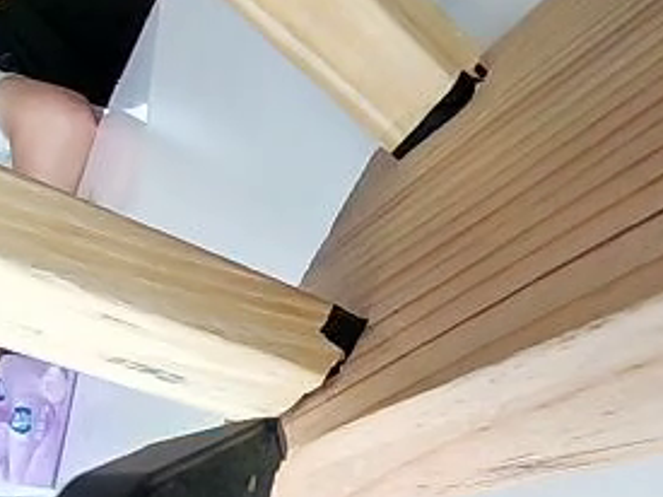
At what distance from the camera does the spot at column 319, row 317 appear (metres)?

Depth: 0.159 metres.

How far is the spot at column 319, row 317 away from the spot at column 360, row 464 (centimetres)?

About 3.3 centimetres, straight-line.

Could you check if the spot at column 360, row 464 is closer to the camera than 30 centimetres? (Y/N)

Y

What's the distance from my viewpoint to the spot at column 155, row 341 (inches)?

6.0 inches or so.

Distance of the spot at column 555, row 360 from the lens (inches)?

Somewhere near 3.7 inches.

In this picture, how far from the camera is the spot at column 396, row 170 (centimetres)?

I'd estimate 22.0 centimetres.

